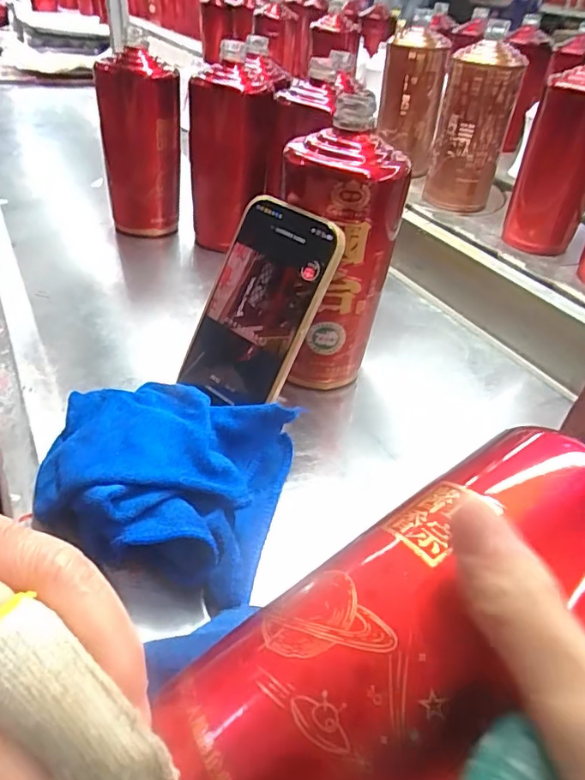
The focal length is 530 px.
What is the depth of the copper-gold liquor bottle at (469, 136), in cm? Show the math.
Endpoints: (495, 39), (444, 210)
Actual size ≈ 22.0 cm
Size in the image = √((495 - 444)² + (210 - 39)²) = 178 px
Distance from the camera = focal length × actual size / size in the image = 530 × 22.0 / 178 = 65.5 cm
